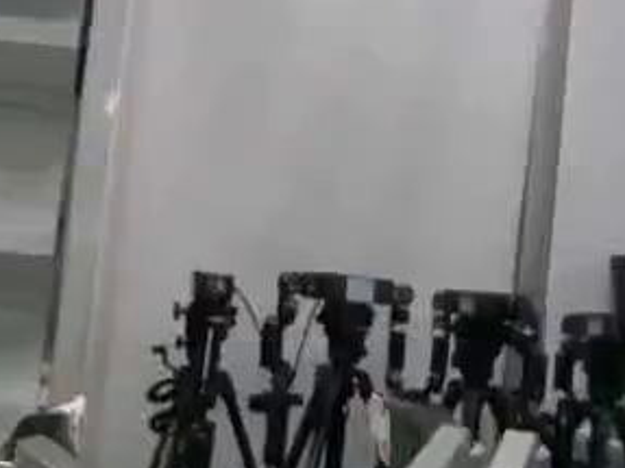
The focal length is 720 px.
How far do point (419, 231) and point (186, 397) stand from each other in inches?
34.24

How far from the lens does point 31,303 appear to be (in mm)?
1444

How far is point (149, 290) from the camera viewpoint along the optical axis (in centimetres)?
169.2

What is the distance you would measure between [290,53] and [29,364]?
3.219 ft

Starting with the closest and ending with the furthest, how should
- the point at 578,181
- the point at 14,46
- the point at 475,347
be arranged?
the point at 14,46 < the point at 475,347 < the point at 578,181

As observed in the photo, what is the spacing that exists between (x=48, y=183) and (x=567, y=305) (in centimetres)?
133.8

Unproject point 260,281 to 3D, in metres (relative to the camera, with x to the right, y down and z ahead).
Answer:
(-0.134, 0.118, 1.773)

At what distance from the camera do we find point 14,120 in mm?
1495

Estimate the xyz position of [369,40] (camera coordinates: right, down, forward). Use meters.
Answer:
(0.135, -0.488, 1.884)

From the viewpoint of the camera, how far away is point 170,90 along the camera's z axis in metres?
1.752

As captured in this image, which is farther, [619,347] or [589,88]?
[589,88]

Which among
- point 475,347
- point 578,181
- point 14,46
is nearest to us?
point 14,46

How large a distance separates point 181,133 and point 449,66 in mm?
713

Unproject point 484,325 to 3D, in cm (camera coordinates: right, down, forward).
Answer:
(31.9, 17.4, 141.0)

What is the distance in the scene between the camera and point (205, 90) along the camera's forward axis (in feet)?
5.825

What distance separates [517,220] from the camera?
1.950 meters

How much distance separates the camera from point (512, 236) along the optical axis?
194.4 cm

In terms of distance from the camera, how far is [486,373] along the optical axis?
1.421 metres

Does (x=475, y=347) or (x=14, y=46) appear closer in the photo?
(x=14, y=46)

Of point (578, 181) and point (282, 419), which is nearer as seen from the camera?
point (282, 419)

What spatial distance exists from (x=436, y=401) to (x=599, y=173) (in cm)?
84.6

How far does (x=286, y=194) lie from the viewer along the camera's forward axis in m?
1.809

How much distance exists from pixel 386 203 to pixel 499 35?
0.535 m
